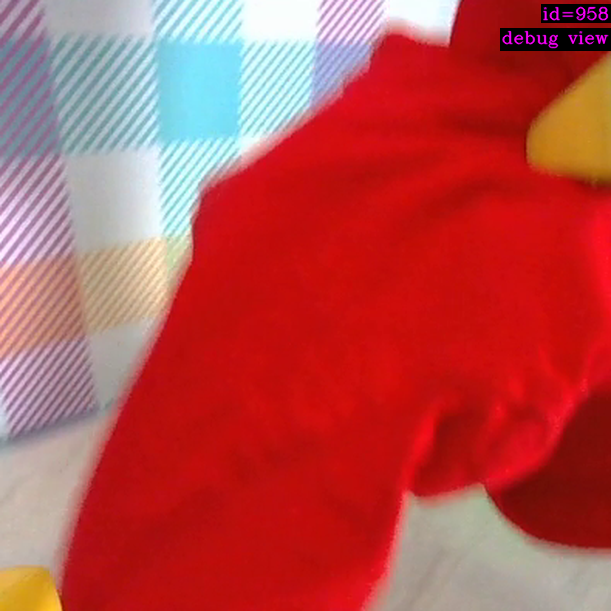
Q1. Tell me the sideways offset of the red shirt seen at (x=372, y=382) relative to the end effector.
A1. right 1.0 cm

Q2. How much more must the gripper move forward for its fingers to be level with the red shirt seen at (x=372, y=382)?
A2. about 7.8 cm

